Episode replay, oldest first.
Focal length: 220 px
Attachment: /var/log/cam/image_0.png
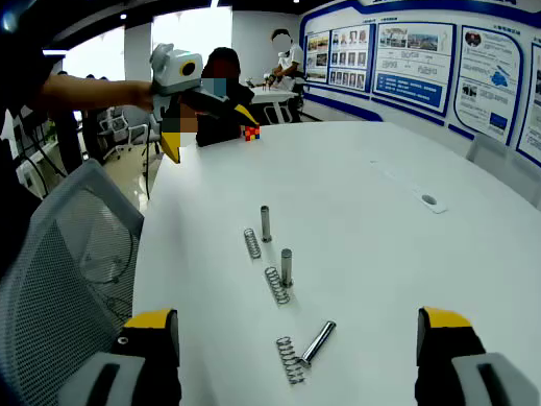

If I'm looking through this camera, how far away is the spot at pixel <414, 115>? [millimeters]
1978 mm
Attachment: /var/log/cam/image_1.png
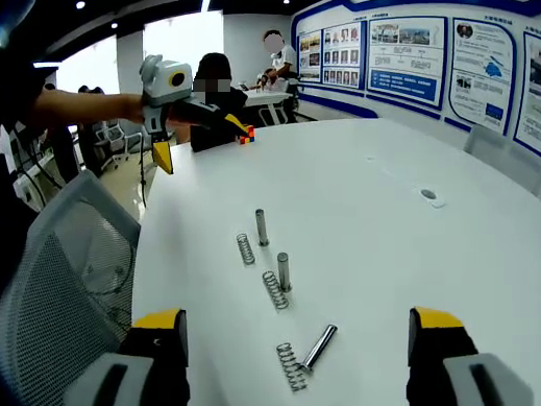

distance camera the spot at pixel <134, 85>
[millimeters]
3470 mm
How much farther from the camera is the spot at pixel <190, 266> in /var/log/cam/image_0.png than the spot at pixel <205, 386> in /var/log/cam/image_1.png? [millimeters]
136 mm
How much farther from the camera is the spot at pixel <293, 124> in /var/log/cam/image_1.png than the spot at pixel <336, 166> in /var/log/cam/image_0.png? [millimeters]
378 mm
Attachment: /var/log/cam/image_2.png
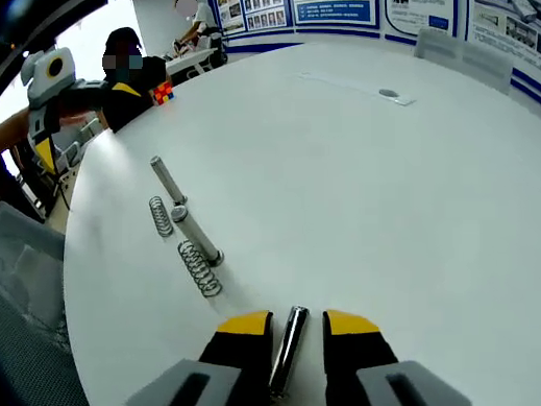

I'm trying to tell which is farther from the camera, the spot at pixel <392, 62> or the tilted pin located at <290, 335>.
The spot at pixel <392, 62>
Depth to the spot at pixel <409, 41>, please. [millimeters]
1280 mm
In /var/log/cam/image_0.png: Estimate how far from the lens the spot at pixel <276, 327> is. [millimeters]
214 mm
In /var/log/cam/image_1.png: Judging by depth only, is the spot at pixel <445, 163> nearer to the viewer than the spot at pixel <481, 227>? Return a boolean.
False
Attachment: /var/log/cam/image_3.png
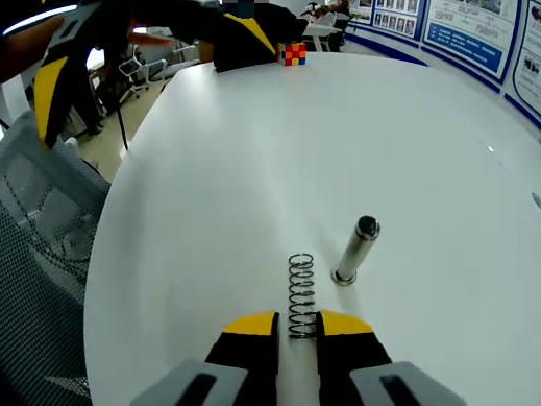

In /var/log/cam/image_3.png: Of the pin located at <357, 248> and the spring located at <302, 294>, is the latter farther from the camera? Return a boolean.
True
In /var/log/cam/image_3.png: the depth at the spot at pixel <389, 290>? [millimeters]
122 mm
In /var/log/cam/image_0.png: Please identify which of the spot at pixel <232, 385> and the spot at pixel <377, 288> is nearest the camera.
The spot at pixel <232, 385>
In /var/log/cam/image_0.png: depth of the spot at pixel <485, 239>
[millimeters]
285 mm
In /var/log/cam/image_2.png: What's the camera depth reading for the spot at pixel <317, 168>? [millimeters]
214 mm
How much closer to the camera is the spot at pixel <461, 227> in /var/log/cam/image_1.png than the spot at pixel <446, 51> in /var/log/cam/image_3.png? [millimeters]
1053 mm
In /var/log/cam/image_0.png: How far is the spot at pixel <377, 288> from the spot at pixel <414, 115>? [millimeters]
2544 mm
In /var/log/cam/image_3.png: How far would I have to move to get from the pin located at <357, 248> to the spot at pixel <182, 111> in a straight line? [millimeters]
336 mm
